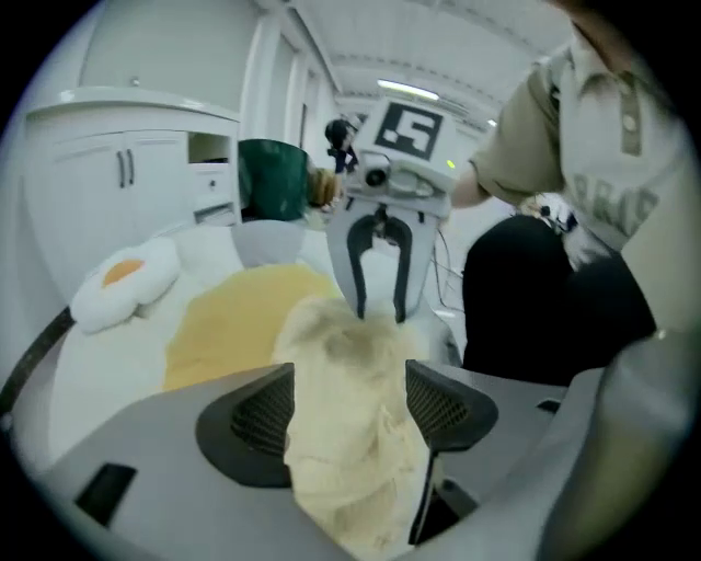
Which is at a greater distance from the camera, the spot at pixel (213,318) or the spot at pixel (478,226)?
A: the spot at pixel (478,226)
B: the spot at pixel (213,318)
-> A
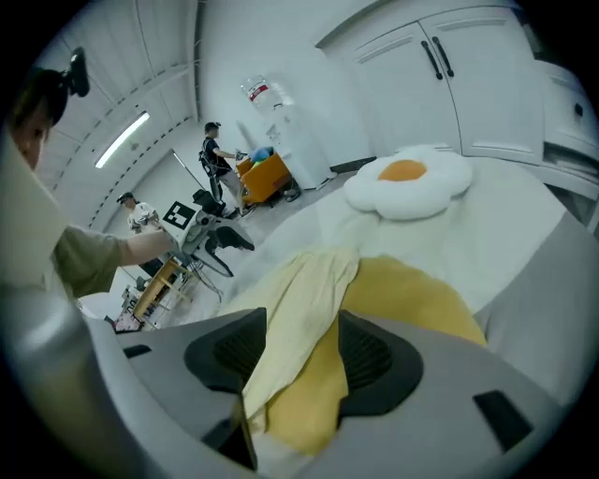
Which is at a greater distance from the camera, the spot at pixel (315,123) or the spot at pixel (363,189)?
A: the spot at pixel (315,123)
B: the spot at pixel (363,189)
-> A
